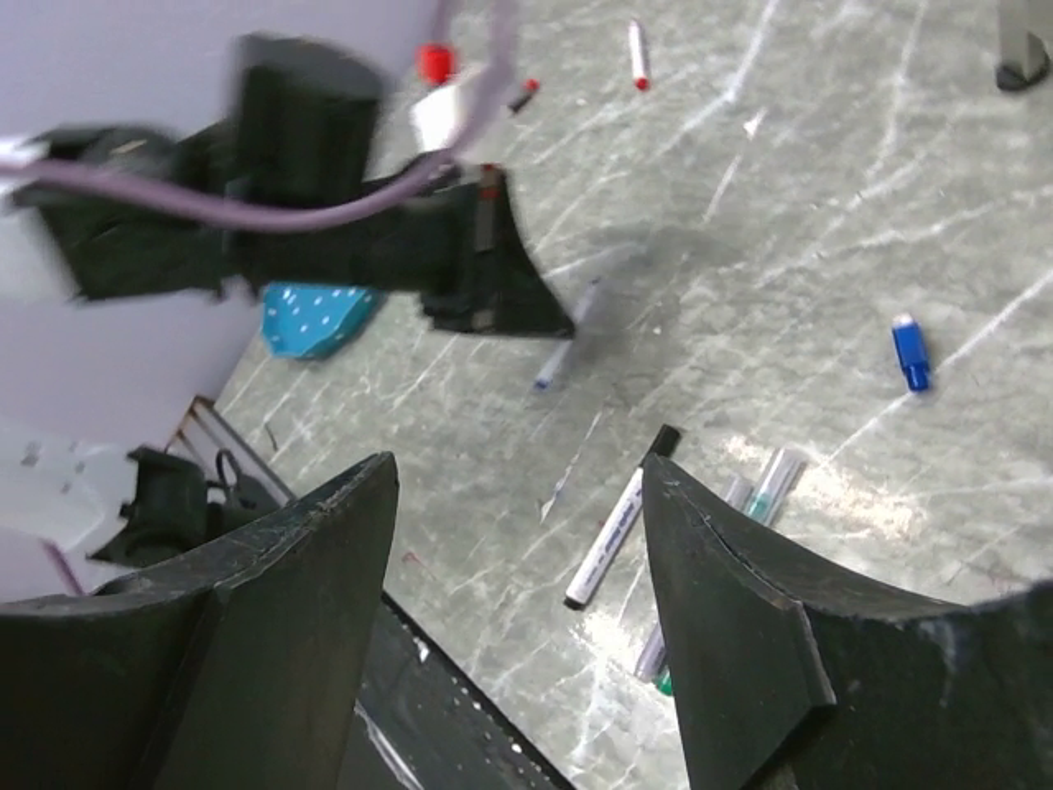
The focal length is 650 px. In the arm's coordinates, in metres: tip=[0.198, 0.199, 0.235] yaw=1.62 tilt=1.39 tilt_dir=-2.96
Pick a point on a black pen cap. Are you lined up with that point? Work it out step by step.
Black pen cap: pixel (670, 436)
Going straight down, the gripper lands at: (808, 605)
Offset right in the picture ≈ -0.061 m
Offset up in the picture ≈ 0.101 m
Picture right, in the arm's axes = (cos(yaw), sin(yaw)) = (cos(1.62), sin(1.62)) = (-0.049, 0.999)
Picture up, in the arm's axes = (-sin(yaw), cos(yaw)) = (-0.999, -0.049)
Move = offset right · picture right + offset up · picture up = -0.061 · (-0.049, 0.999) + 0.101 · (-0.999, -0.049) = (-0.098, -0.066) m
Target = tip + move = (0.198, 0.199) + (-0.098, -0.066) = (0.100, 0.133) m
Length of the move = √((-0.098)² + (-0.066)²) = 0.118 m
Lined up (within 0.02 m)? 0.118 ≥ 0.02, so no
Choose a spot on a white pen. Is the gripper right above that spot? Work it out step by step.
White pen: pixel (622, 517)
Going straight down, the gripper lands at: (808, 605)
Offset right in the picture ≈ -0.094 m
Offset up in the picture ≈ 0.057 m
Picture right, in the arm's axes = (cos(yaw), sin(yaw)) = (cos(1.62), sin(1.62)) = (-0.049, 0.999)
Picture up, in the arm's axes = (-sin(yaw), cos(yaw)) = (-0.999, -0.049)
Move = offset right · picture right + offset up · picture up = -0.094 · (-0.049, 0.999) + 0.057 · (-0.999, -0.049) = (-0.052, -0.097) m
Target = tip + move = (0.198, 0.199) + (-0.052, -0.097) = (0.146, 0.102) m
Length of the move = √((-0.052)² + (-0.097)²) = 0.110 m
Lined up (within 0.02 m)? 0.110 ≥ 0.02, so no
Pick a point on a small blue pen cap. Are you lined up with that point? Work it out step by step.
Small blue pen cap: pixel (909, 338)
Going straight down, the gripper lands at: (808, 605)
Offset right in the picture ≈ 0.074 m
Offset up in the picture ≈ 0.120 m
Picture right, in the arm's axes = (cos(yaw), sin(yaw)) = (cos(1.62), sin(1.62)) = (-0.049, 0.999)
Picture up, in the arm's axes = (-sin(yaw), cos(yaw)) = (-0.999, -0.049)
Move = offset right · picture right + offset up · picture up = 0.074 · (-0.049, 0.999) + 0.120 · (-0.999, -0.049) = (-0.124, 0.068) m
Target = tip + move = (0.198, 0.199) + (-0.124, 0.068) = (0.074, 0.267) m
Length of the move = √((-0.124)² + 0.068²) = 0.141 m
Lined up (within 0.02 m)? 0.141 ≥ 0.02, so no
